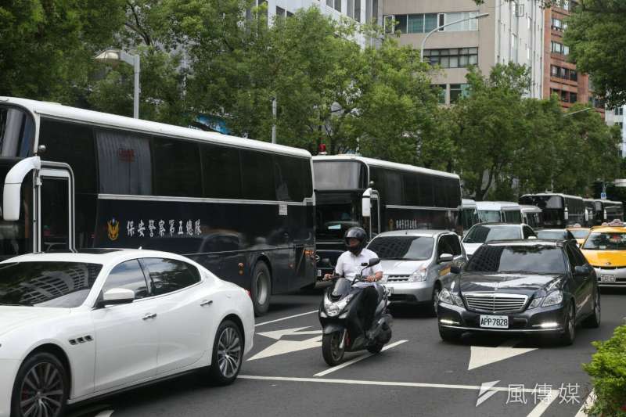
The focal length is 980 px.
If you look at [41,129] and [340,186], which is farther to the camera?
[340,186]

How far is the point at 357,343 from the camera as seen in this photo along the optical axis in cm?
1176

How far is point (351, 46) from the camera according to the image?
1606 inches

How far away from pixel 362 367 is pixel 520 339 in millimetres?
3686

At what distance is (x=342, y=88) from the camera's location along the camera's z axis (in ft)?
130

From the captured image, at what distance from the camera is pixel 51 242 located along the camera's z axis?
12.4m

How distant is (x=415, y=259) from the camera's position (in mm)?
18625

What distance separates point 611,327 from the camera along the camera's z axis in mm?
16219

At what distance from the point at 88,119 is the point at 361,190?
39.4 ft

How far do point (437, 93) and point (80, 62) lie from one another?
93.5 ft

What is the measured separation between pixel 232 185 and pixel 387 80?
80.0ft

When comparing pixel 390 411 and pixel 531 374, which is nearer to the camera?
pixel 390 411

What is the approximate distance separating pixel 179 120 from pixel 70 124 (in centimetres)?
1499

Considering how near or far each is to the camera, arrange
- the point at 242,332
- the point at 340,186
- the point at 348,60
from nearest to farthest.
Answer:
the point at 242,332 → the point at 340,186 → the point at 348,60

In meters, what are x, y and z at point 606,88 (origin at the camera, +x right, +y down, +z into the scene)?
(9.68, -3.94, 32.12)

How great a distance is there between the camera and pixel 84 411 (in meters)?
8.73

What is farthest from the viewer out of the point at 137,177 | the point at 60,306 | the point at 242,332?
the point at 137,177

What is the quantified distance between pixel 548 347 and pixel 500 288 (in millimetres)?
1049

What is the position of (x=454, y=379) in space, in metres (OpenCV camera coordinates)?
(1.54, 1.87, 10.62)

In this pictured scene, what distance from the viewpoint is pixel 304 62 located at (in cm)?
3139

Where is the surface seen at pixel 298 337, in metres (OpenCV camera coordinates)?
(-0.22, 1.93, 14.60)

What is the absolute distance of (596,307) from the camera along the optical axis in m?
16.0

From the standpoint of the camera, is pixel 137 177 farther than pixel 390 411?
Yes
